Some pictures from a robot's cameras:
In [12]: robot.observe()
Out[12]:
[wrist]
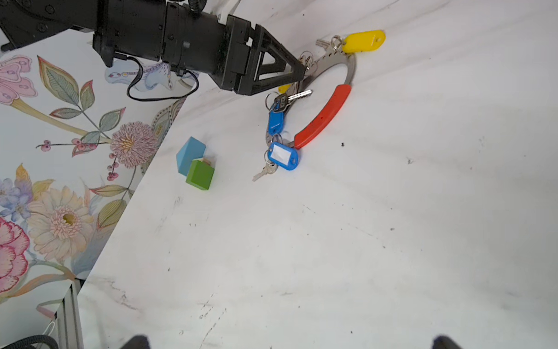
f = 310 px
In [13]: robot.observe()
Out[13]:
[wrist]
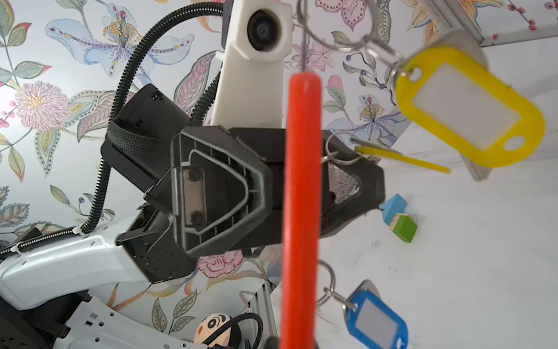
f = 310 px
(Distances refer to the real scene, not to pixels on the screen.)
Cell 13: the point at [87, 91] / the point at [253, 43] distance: 59.1 cm
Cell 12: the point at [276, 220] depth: 31.5 cm
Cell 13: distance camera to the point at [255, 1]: 17.4 cm
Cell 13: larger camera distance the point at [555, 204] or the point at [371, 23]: the point at [371, 23]
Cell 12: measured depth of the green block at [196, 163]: 42.1 cm
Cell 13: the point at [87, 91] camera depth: 63.6 cm
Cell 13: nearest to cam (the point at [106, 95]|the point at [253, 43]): the point at [253, 43]
